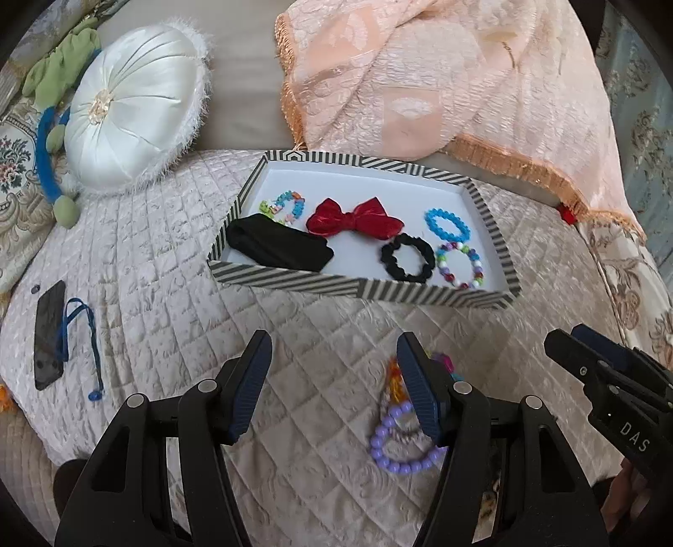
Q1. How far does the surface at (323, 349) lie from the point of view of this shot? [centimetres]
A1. 22.2

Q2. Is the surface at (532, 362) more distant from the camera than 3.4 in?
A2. yes

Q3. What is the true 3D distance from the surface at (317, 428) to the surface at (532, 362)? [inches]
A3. 9.4

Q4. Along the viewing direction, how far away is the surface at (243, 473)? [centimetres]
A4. 14.8

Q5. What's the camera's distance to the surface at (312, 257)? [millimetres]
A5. 258

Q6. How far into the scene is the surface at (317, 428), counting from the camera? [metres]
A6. 0.178

